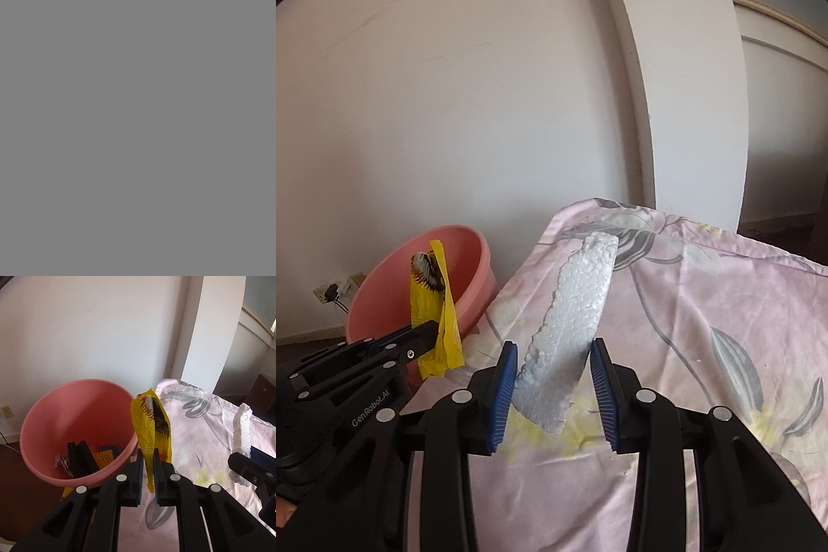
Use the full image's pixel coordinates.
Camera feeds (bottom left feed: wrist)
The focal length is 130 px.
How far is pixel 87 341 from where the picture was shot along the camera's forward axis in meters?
0.467

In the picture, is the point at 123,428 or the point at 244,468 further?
the point at 123,428

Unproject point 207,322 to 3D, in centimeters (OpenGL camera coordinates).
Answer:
(27.9, 39.6, -39.6)

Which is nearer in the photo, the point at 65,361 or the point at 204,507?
the point at 204,507

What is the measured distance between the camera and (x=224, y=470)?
17.6 centimetres

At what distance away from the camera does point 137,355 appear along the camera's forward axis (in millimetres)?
576

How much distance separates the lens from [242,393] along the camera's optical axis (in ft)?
3.994

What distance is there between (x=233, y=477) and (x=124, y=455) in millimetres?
129

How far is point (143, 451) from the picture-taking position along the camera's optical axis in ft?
0.366

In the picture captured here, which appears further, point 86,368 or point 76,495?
point 86,368

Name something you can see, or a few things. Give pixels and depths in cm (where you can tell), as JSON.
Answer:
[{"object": "yellow snack wrapper", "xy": [151, 424], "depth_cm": 11.4}, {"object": "white pillar", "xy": [211, 329], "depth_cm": 42.1}, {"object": "pink plastic basin", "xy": [49, 412], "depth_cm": 24.4}, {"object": "brown cabinet", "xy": [266, 390]}]

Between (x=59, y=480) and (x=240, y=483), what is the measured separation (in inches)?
8.06

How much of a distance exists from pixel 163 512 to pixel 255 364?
5.278ft

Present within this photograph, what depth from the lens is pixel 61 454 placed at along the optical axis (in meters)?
0.256

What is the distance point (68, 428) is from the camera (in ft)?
0.996

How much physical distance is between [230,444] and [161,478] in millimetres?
223

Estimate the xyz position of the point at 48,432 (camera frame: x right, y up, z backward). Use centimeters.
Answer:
(-20.5, -3.9, -24.4)

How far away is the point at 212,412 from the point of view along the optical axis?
10.80 inches
